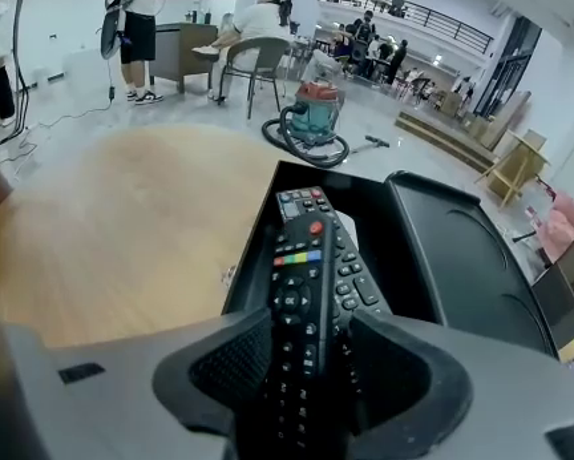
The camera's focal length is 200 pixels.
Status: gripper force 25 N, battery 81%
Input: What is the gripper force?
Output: The gripper force is 25 N.
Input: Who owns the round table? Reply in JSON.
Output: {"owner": null, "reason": "The photo can't show who owns the table"}
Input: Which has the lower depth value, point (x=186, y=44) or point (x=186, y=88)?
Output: point (x=186, y=44)
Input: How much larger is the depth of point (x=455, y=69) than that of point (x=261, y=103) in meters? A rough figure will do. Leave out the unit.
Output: 2.3
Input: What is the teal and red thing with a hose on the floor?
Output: A vacuum cleaner
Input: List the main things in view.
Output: Remote controls, black box, round table, vacuum cleaner, chair, people
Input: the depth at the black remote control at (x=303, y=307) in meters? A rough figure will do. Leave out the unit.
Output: 0.1
